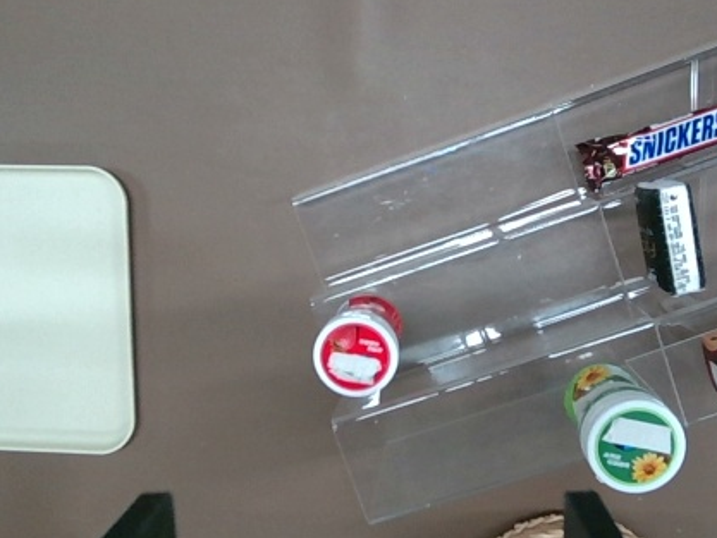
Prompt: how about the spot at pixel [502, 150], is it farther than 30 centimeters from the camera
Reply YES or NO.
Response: YES.

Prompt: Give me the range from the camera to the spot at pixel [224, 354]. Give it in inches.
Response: 24.2 inches.

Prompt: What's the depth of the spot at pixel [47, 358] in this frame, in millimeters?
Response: 643 millimeters.

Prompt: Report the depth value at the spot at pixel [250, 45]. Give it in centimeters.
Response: 57.3 centimeters.

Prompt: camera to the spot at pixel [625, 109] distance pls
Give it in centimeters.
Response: 53.2 centimeters.

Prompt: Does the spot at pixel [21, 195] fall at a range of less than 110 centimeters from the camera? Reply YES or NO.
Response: YES.

